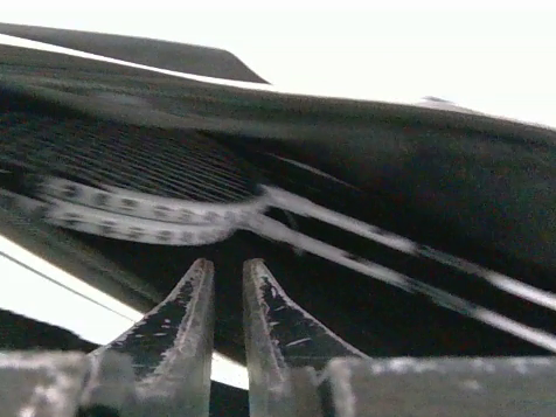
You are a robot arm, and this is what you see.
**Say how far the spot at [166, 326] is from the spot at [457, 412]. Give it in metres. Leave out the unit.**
0.067

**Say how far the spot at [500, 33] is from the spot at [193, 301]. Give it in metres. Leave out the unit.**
0.397

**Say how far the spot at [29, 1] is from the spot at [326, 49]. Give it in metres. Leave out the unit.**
0.217

